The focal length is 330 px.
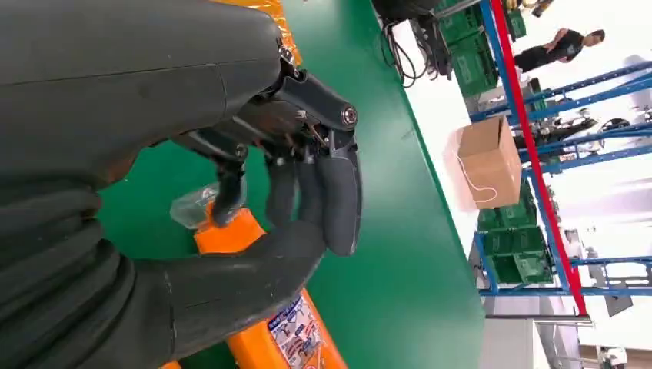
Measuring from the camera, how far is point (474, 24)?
6.755ft

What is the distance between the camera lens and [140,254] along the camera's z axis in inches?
9.75

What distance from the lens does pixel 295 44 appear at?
1.497ft

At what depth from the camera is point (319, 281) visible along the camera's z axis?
396mm

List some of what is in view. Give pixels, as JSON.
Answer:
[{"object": "bottle", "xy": [239, 234]}]

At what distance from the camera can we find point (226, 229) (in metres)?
0.263
